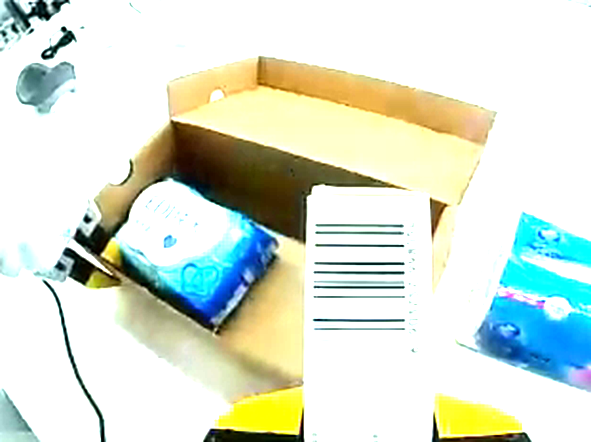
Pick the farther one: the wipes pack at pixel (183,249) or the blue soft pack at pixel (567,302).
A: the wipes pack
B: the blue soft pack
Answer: A
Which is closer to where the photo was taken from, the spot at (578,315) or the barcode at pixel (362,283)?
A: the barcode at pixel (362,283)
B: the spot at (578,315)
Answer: A
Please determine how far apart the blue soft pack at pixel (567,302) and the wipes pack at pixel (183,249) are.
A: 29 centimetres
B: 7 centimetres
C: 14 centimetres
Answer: A
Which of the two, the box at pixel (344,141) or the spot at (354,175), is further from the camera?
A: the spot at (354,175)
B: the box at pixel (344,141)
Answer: B
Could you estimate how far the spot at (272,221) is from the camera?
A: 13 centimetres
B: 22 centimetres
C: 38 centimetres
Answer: C
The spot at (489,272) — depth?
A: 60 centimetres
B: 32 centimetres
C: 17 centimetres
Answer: B
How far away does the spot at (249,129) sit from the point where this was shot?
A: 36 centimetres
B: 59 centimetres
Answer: A
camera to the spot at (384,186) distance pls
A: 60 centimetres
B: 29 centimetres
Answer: B
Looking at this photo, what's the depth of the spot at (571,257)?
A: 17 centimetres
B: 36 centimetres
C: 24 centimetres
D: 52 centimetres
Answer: C
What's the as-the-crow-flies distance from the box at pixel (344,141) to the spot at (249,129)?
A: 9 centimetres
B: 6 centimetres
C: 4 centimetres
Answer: A
